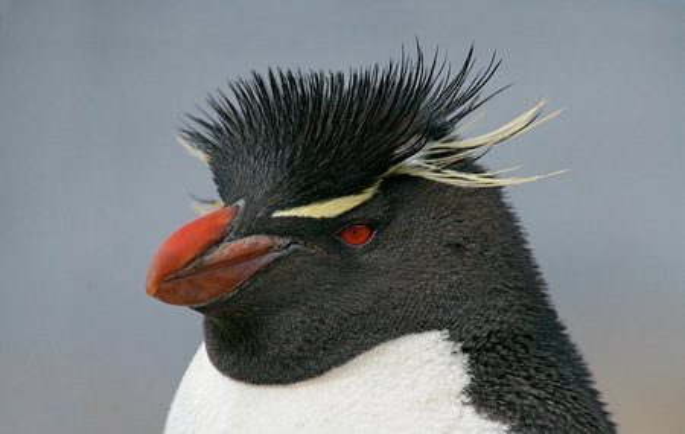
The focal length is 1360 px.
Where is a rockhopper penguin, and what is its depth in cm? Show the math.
Position in the image: (366, 265)
Edges: (197, 119), (612, 430)
Apparent size = √((612 − 197)² + (430 − 119)²) = 519 px
Real size ≈ 17.0 cm
Distance = focal length × real size / apparent size = 1360 × 17.0 / 519 = 44.5 cm
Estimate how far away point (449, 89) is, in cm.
46.2
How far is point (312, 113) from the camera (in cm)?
45.1
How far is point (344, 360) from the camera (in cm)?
44.3
